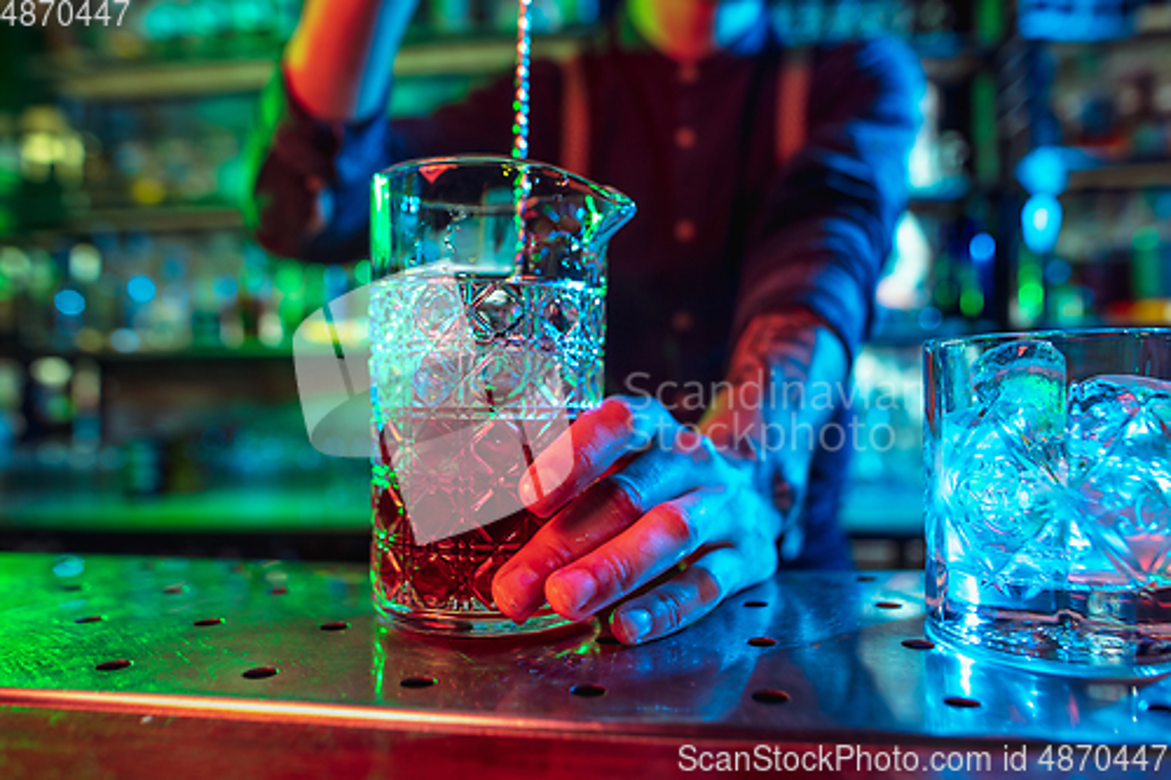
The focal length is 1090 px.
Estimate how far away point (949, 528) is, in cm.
32.0
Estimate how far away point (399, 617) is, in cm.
35.4
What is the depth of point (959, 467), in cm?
31.8
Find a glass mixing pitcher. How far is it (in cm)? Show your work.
Pixel: (474, 368)
Endpoints: (432, 631), (507, 158)
Size in the image = √((507 - 432)² + (631 - 158)²) = 479 px
Real size ≈ 15.3 cm
Distance = focal length × real size / size in the image = 1090 × 15.3 / 479 = 34.8 cm
